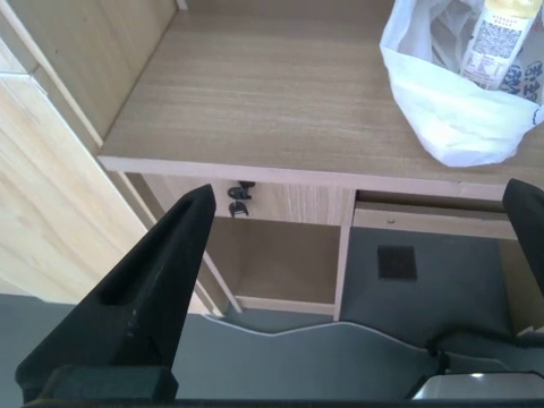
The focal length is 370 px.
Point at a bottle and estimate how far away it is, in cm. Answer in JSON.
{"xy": [516, 23], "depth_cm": 41.4}
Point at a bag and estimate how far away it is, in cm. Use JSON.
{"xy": [470, 122], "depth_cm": 41.5}
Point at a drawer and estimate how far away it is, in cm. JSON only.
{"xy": [294, 203], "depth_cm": 51.8}
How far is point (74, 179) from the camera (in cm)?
50.1
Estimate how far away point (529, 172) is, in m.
0.45
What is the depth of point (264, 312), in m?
1.09
